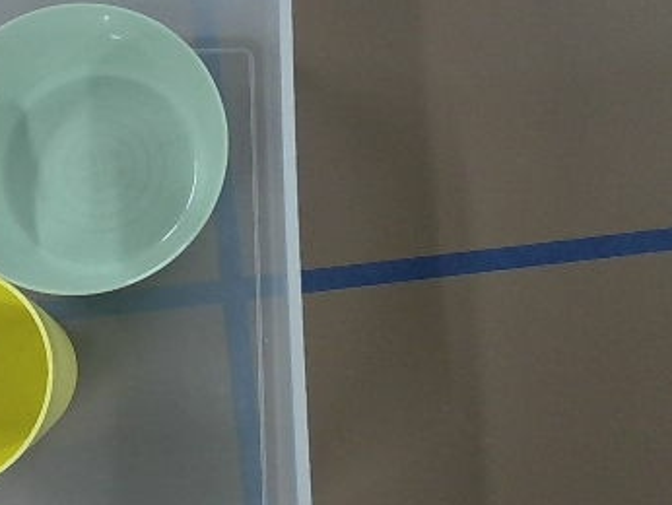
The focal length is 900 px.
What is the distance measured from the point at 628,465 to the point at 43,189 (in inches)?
10.98

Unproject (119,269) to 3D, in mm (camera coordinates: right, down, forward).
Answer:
(-94, 7, 388)

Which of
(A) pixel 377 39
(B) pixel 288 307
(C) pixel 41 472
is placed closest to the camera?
(B) pixel 288 307

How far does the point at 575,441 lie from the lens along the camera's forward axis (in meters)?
0.396

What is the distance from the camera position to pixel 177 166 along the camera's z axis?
0.399 m

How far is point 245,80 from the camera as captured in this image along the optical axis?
0.404 m

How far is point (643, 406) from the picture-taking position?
1.311ft

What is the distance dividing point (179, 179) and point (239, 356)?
0.270 feet

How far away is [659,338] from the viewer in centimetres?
40.4

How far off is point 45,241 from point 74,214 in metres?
0.017

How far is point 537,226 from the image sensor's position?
1.335 ft

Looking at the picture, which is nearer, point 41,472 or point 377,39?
point 41,472

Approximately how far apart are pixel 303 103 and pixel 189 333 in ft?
0.377

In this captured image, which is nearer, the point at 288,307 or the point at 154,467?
the point at 288,307

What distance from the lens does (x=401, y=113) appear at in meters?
0.410

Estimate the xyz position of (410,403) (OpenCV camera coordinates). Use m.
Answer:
(0.032, 0.064, 0.394)

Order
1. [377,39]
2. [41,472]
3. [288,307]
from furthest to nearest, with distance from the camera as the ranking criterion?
1. [377,39]
2. [41,472]
3. [288,307]

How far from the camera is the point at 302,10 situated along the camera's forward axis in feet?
1.355

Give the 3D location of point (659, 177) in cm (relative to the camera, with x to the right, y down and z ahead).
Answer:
(14.5, -3.4, 41.3)

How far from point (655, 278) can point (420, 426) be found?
0.402 feet

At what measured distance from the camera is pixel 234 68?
15.92 inches

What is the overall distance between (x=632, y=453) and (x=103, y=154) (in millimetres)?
263

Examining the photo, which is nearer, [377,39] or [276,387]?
[276,387]
